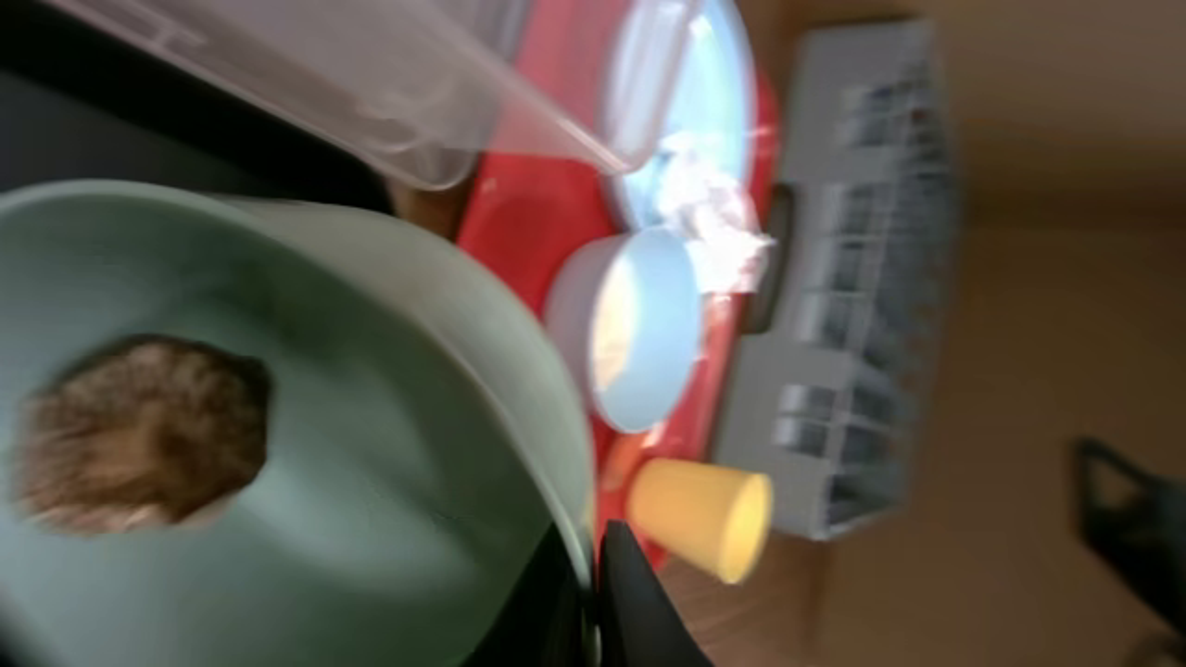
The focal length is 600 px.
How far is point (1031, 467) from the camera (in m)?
0.835
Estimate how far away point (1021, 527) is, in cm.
83.4
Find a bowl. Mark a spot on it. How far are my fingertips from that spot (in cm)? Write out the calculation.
Where the fingertips would meet: pixel (587, 548), depth ≈ 9.5 cm
Bowl: pixel (623, 297), depth ≈ 35.5 cm
Forward = object depth - fingertip depth = 35.5 - 9.5 = 26.0 cm
Right of the fingertips ≈ 1.8 cm
Down from the fingertips ≈ -5.6 cm
Straight-line distance = √(forward² + right² + down²) = √(26.0² + 1.8² + (-5.6)²) = 26.7 cm
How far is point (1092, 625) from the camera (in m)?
0.782
